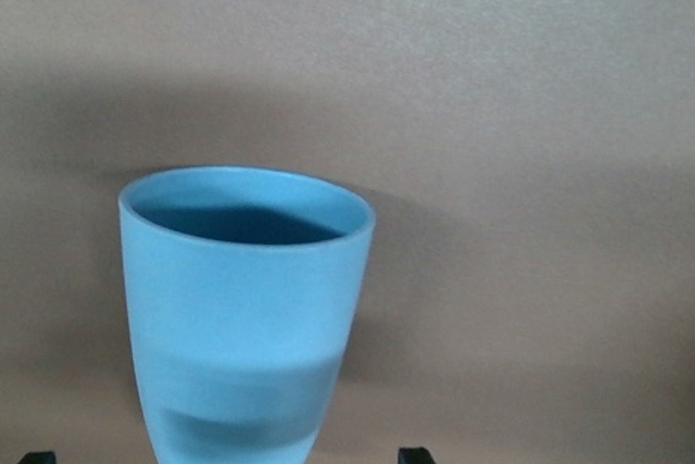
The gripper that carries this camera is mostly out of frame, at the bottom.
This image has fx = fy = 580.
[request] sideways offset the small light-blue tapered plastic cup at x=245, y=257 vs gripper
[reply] 0.2 inches to the right
